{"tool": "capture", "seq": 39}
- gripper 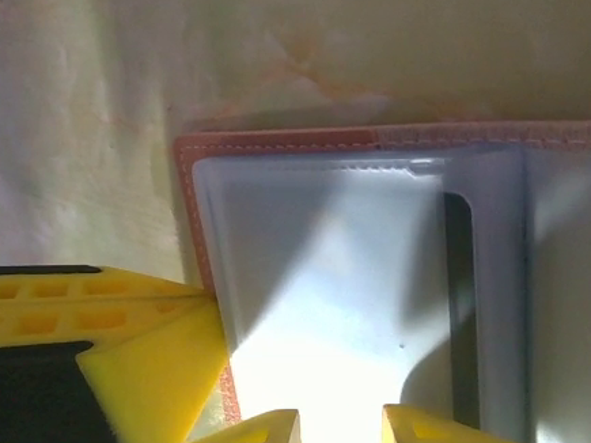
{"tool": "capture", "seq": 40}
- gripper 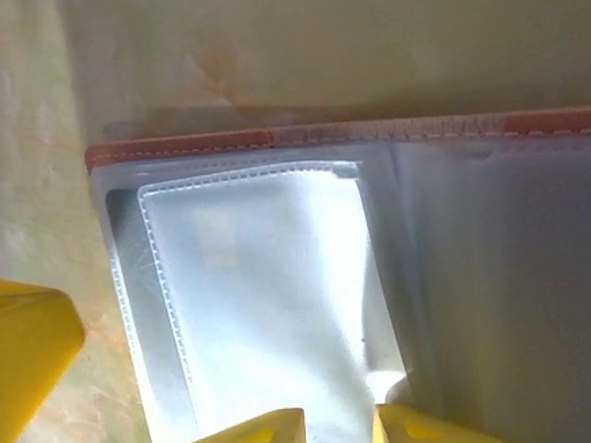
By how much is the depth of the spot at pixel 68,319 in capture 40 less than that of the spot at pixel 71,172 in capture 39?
1.5 in
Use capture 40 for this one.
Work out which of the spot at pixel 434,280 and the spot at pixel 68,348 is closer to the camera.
the spot at pixel 434,280
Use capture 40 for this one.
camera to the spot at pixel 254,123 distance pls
4.0 in
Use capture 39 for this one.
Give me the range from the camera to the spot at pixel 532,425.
3.3 in
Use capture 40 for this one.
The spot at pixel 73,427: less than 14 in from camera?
yep
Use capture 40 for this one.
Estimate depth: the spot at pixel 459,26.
2.9 in
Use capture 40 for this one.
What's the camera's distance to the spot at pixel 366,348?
3.6 in
